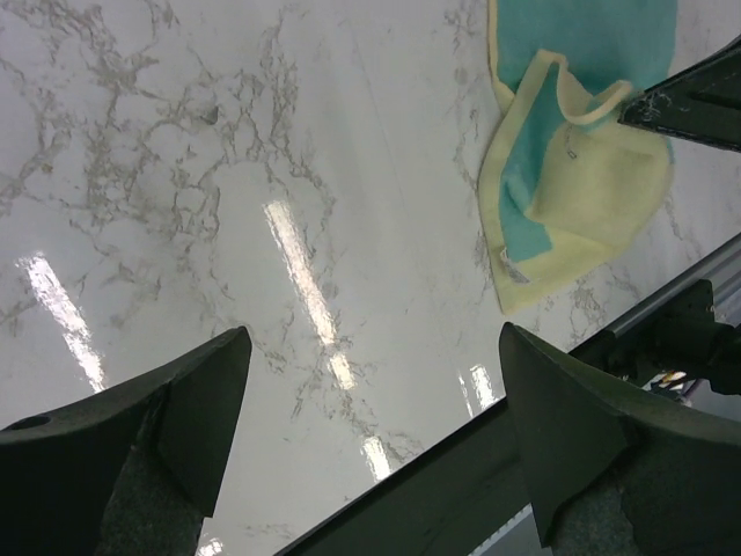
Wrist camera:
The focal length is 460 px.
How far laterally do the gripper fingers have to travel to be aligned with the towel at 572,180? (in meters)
Right 0.150 m

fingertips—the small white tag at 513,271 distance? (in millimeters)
284 mm

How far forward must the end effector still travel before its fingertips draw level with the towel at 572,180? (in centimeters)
19.5 cm

